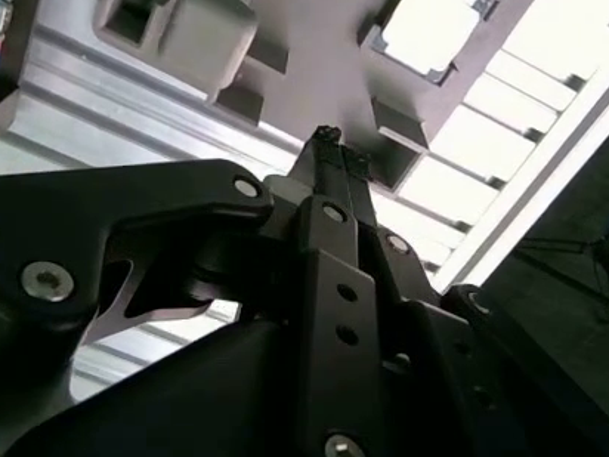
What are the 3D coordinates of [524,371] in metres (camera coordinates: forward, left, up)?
(0.104, -0.038, -0.025)

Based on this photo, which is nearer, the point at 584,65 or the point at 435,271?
the point at 584,65

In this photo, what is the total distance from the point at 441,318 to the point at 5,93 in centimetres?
32.4

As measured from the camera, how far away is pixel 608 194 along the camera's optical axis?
1.347 m

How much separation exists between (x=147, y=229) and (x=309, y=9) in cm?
27.2

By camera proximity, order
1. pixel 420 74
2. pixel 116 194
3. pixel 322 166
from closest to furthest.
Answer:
1. pixel 116 194
2. pixel 322 166
3. pixel 420 74

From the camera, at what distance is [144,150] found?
0.390 m

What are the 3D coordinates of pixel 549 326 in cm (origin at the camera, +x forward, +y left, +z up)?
(158.1, -64.9, -25.9)

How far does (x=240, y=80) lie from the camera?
35.3 cm

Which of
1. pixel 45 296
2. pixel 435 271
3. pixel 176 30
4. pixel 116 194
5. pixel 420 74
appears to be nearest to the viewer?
pixel 45 296

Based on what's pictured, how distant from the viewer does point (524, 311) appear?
5.098 ft

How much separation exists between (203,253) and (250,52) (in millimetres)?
230

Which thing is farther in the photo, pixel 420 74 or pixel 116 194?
pixel 420 74

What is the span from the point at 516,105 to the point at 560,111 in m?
0.030

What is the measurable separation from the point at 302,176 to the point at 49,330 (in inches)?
3.51

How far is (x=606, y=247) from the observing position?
1.277 m

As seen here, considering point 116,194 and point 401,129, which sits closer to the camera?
point 116,194

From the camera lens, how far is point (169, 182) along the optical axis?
0.102m

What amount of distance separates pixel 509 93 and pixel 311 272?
0.313 metres

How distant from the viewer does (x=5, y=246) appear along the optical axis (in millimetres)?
73

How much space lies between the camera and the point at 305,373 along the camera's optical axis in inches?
2.86

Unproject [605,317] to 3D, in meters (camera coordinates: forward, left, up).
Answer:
(1.558, -0.786, -0.232)

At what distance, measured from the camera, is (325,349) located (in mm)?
78
